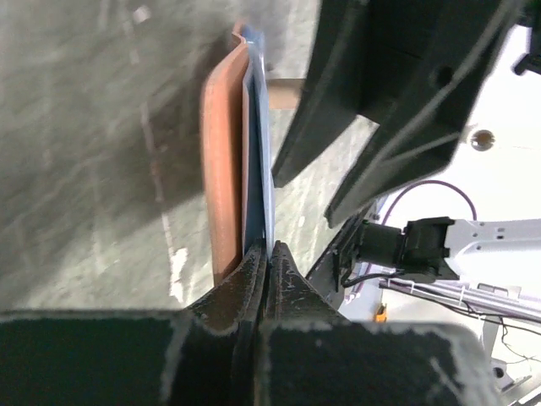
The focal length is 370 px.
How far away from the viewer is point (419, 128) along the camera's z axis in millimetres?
176

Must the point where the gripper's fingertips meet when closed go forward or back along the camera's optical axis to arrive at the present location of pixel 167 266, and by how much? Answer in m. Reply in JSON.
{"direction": "forward", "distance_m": 0.055}

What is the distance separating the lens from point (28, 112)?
0.129m

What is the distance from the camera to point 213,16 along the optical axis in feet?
0.666

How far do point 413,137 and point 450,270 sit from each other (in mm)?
359

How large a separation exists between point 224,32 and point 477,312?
2.787 ft

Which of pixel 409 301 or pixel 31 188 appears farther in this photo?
pixel 409 301

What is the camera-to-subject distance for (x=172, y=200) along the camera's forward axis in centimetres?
19.8

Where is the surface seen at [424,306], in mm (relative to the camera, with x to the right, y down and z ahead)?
(401, 269, 924)

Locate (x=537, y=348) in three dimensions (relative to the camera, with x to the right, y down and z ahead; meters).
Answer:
(0.603, 0.329, 0.784)

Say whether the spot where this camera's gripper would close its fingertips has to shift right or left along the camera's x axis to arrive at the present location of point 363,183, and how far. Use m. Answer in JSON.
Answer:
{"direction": "right", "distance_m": 0.042}

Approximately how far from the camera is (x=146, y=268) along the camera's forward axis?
190mm

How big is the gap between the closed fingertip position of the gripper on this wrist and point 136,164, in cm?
7.7

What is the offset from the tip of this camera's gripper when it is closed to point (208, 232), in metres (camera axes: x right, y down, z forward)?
(-0.040, 0.000, 0.083)

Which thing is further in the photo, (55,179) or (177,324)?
(55,179)

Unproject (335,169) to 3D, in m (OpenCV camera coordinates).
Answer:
(0.078, -0.040, 0.436)

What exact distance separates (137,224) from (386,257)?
1.392 feet

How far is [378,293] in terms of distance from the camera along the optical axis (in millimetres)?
895

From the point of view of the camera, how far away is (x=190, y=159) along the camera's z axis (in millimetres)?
206

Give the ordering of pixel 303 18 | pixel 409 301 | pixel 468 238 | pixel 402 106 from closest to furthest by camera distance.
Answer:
pixel 402 106
pixel 303 18
pixel 468 238
pixel 409 301

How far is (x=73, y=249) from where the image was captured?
153 millimetres

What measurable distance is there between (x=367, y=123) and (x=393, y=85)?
0.349 meters

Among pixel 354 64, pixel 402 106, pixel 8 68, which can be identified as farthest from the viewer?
pixel 354 64

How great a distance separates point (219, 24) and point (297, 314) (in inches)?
7.24

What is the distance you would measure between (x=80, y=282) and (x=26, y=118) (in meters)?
0.069

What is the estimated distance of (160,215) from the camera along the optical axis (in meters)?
0.193

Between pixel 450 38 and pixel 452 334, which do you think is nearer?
pixel 452 334
